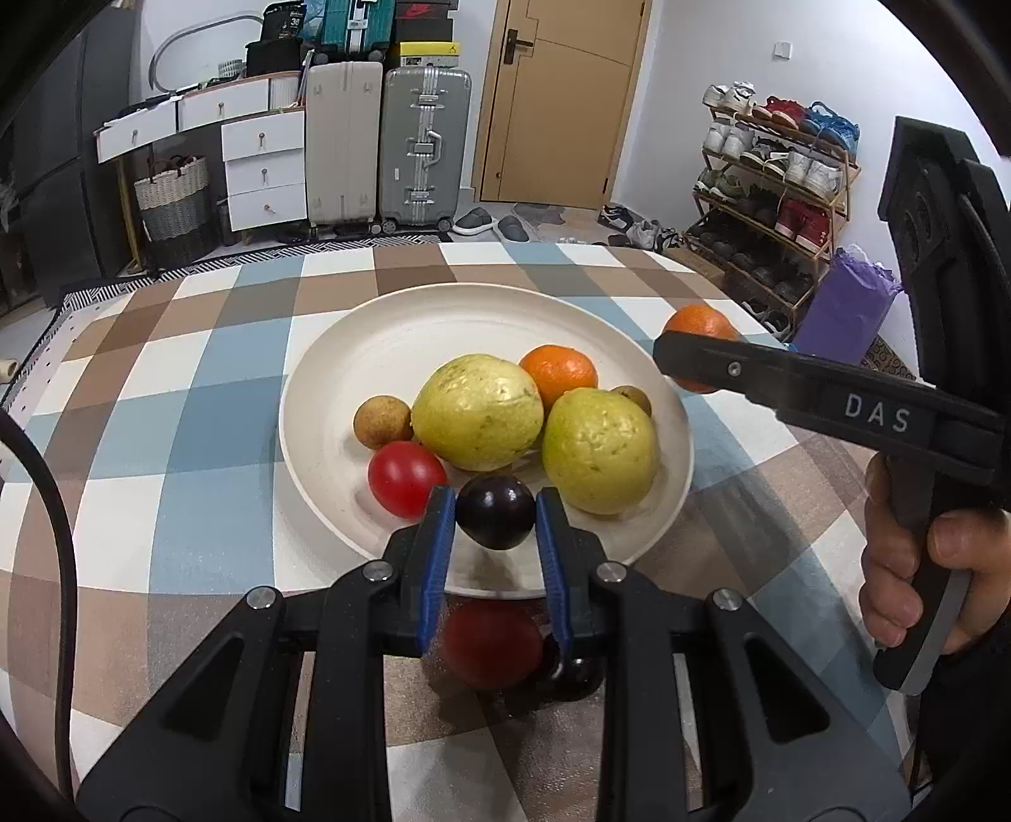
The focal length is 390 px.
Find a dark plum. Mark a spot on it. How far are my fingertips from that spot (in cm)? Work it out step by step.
Where the fingertips would meet: pixel (494, 497), depth ≈ 13.1 cm
Dark plum: pixel (496, 511), depth ≈ 12.1 cm
Forward = object depth - fingertip depth = 12.1 - 13.1 = -1.0 cm
Right of the fingertips ≈ 0.1 cm
Down from the fingertips ≈ 0.2 cm
Total distance = √(forward² + right² + down²) = √((-1.0)² + 0.1² + 0.2²) = 1.0 cm
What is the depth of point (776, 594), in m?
0.14
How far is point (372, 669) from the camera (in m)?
0.05
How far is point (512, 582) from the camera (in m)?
0.14
